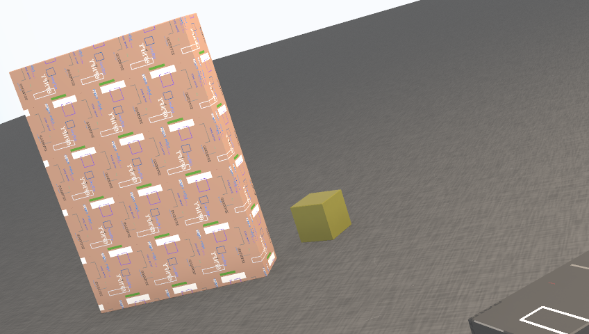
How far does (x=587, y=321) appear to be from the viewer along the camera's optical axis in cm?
41.5

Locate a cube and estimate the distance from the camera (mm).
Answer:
[321, 216], 913 mm

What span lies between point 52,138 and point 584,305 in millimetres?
617

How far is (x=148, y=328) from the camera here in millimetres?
821

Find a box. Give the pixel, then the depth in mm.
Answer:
(146, 165), 855 mm

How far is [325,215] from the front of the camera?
0.909 m

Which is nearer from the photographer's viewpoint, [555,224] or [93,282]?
[555,224]

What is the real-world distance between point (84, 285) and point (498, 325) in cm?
73.1

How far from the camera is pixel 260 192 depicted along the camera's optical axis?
49.66 inches

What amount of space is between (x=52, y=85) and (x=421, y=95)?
38.51 inches

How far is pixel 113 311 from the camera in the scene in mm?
910

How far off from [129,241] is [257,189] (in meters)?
0.426

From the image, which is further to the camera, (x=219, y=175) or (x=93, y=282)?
(x=93, y=282)

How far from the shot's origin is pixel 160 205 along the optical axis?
864mm

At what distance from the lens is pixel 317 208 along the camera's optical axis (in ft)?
2.993

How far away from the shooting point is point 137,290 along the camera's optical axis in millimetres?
898

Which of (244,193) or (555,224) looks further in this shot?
(244,193)

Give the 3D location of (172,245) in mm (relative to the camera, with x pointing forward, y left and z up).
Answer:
(875, 135, -87)

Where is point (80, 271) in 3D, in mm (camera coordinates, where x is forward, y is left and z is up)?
(1128, 306, -149)
